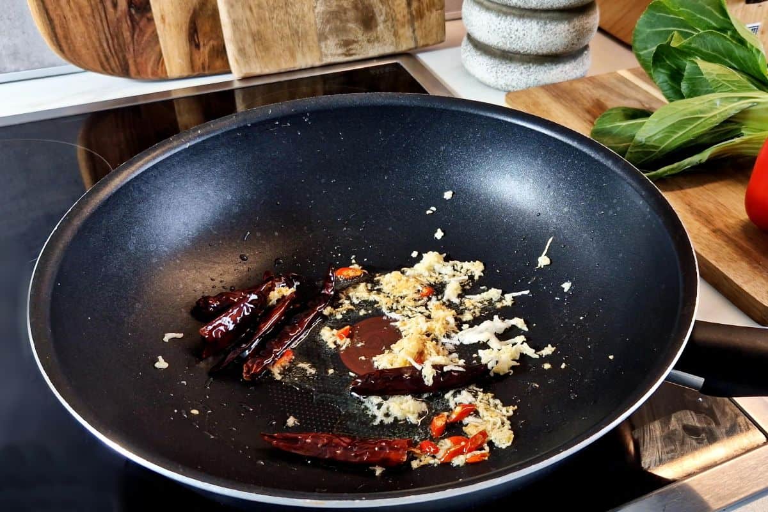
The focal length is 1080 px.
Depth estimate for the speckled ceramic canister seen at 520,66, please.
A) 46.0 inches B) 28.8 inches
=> B
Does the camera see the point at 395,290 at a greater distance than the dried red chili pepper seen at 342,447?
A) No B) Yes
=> B
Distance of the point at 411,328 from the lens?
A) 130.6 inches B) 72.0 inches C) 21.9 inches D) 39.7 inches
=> C
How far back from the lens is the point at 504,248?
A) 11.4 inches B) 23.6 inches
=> B
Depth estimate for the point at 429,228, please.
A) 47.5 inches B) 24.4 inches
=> B
